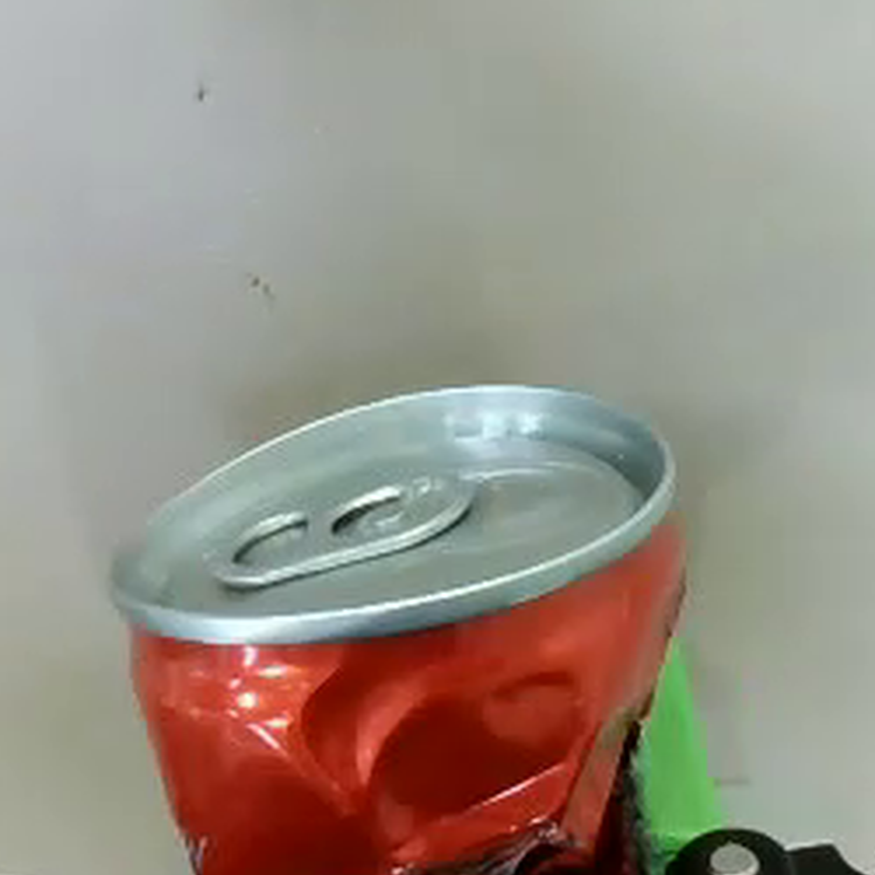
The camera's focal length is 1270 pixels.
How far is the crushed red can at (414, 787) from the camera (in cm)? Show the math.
Physical size: about 4.3 cm
Opposite edges: (170, 804), (624, 774)
Size in pixels = sqrt((624 - 170)^2 + (804 - 774)^2) = 455 px
Distance from the camera = focal length * physical size / size in pixels = 1270 * 4.3 / 455 = 12.0 cm
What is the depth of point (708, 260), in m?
0.157
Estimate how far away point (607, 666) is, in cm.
11.6
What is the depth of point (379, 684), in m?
0.110
